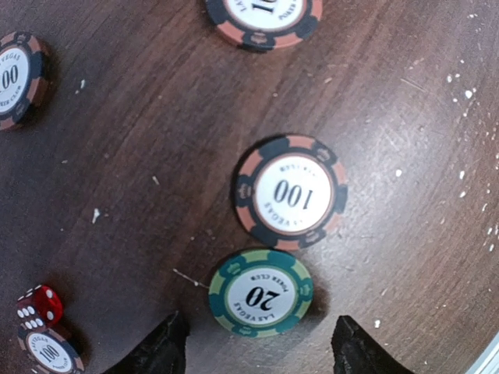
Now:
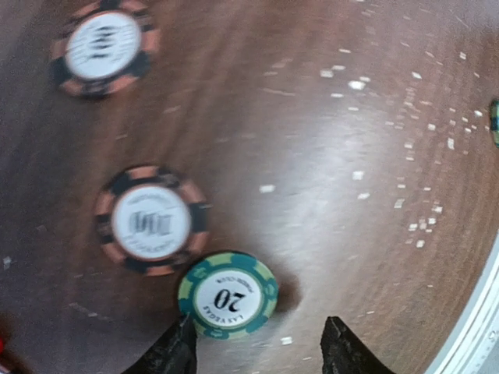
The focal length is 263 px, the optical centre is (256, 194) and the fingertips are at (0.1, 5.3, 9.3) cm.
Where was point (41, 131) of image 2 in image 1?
[179, 70]
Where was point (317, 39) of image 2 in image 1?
[442, 45]
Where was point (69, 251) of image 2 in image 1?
[190, 209]
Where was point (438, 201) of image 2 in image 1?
out of view
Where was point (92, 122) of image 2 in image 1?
[243, 73]
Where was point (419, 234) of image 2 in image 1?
[492, 239]
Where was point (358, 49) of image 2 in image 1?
[470, 62]
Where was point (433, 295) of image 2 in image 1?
[489, 300]
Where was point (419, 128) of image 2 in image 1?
out of view
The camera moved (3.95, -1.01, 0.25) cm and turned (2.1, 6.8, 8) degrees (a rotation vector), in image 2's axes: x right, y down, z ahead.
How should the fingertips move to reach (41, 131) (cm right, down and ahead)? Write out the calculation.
Match in image 1: (179, 70)
Lens distortion: too large to triangulate
Depth by eye: about 7.4 cm
Right of the camera: about -8.1 cm
Down from the camera: about -2.4 cm
From the fingertips = (right, down, depth) - fingertips = (-8.1, -2.4, 7.4) - (0.1, 5.3, 9.3) = (-8.2, -7.7, -1.9) cm
Between the fingers? no
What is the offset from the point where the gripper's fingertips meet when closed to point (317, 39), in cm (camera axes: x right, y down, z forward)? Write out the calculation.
Match in image 1: (442, 45)
Lens distortion: too large to triangulate
Depth by eye: about 9.7 cm
Right of the camera: about 2.6 cm
Down from the camera: about -6.6 cm
From the fingertips = (right, down, depth) - fingertips = (2.6, -6.6, 9.7) - (0.1, 5.3, 9.3) = (2.5, -11.9, 0.4) cm
Between the fingers? no
